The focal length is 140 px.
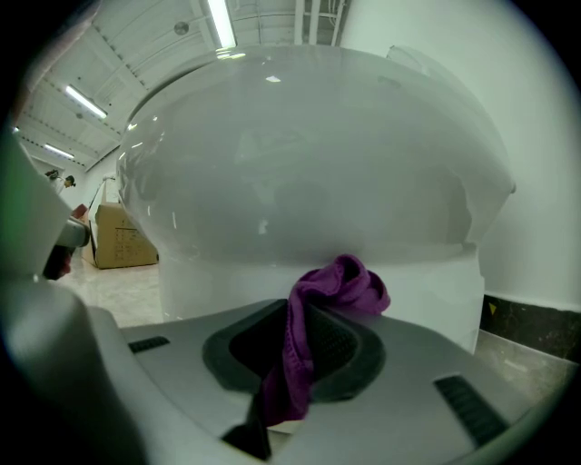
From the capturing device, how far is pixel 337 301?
0.322 feet

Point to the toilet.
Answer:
(309,164)
